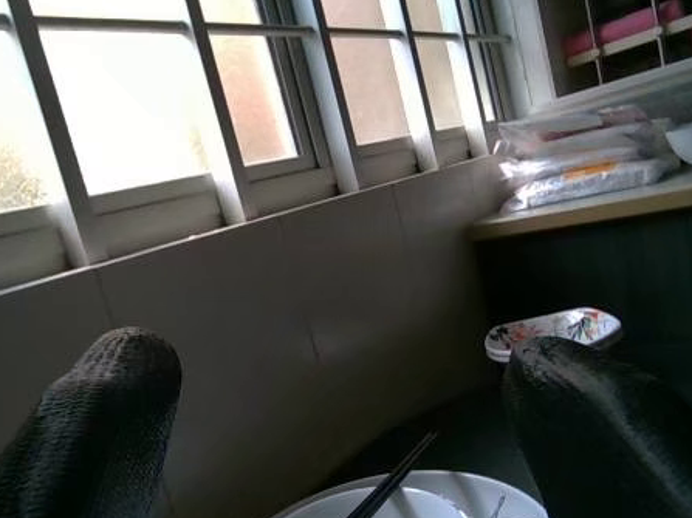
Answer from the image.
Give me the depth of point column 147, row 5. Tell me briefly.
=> I'd estimate 24.1 inches.
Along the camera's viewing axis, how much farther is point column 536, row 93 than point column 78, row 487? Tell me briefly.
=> 43.8 inches.
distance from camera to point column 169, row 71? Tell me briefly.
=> The camera is 24.6 inches from point column 169, row 71.
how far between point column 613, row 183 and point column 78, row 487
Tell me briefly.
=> roughly 33.4 inches
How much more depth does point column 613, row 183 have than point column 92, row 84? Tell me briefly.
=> Point column 613, row 183 is farther by 10.3 inches.
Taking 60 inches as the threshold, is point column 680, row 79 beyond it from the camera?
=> No.
